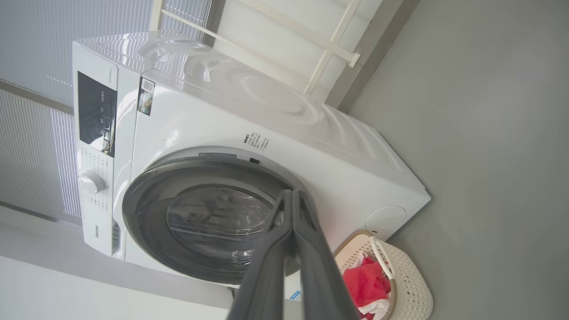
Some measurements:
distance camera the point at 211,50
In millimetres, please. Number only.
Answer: 680
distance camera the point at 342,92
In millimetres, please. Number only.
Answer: 1106
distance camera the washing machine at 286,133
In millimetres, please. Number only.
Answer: 433
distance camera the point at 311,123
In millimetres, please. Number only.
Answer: 540
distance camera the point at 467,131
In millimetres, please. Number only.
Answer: 511
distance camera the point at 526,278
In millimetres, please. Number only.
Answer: 328
